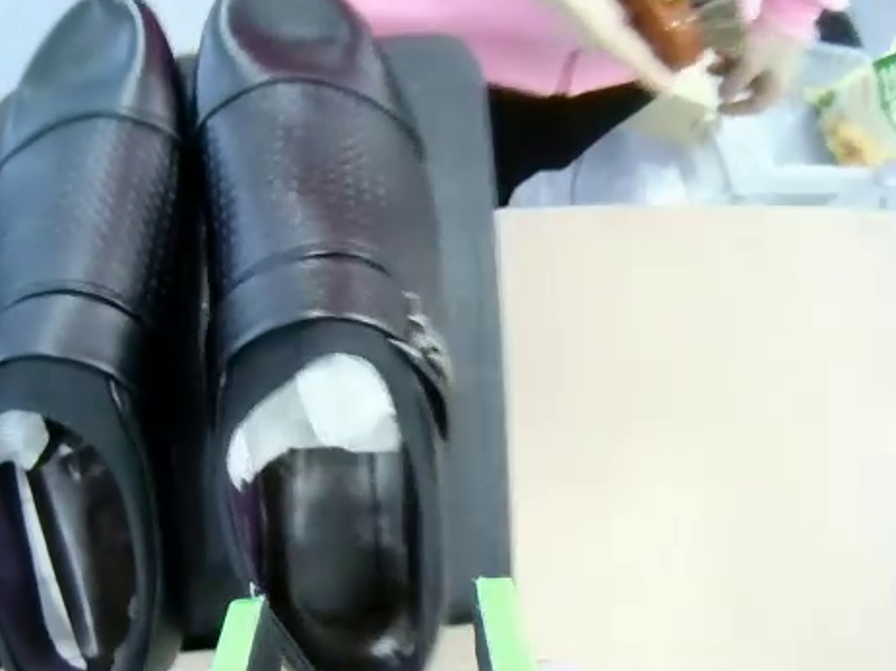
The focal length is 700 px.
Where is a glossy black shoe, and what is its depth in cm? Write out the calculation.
Pixel: (320, 218)
Opposite edges: (214, 337), (435, 329)
Size in the image = sqrt((435 - 214)**2 + (337 - 329)**2) = 221 px
Actual size ~ 6.4 cm
Depth = focal length * actual size / size in the image = 700 * 6.4 / 221 = 20.3 cm
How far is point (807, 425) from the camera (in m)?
0.38
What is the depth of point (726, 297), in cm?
38.4
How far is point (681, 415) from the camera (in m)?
0.38
